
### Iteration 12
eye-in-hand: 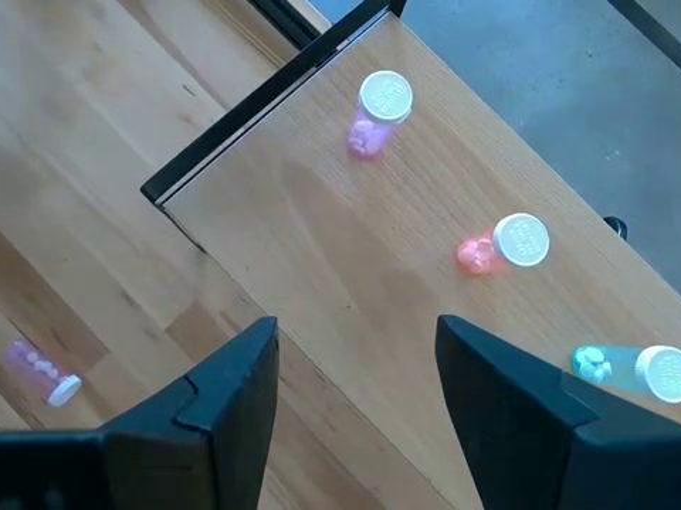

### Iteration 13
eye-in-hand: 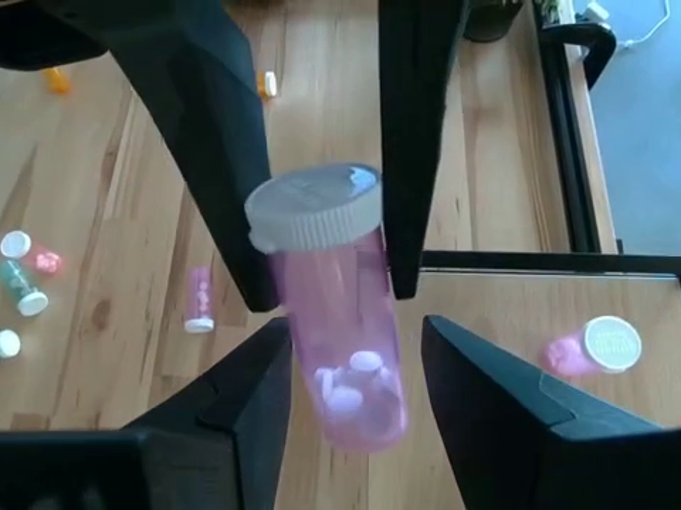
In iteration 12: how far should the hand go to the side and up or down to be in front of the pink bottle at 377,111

0.6 inches right and 1.7 inches up.

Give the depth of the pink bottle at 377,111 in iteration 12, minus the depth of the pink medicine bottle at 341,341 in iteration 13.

5.0 inches.

